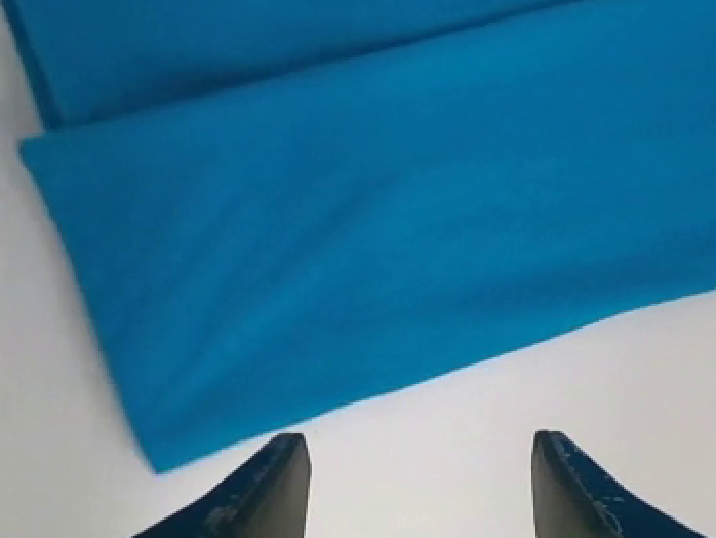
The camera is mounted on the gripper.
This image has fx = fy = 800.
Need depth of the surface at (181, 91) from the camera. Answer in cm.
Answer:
24.9 cm
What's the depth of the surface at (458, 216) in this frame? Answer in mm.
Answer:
271 mm
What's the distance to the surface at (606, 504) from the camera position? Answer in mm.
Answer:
101 mm
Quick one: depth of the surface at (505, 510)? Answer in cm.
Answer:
29.5 cm
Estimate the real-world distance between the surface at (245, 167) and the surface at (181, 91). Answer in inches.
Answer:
1.1 in
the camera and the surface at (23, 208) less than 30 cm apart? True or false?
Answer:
true
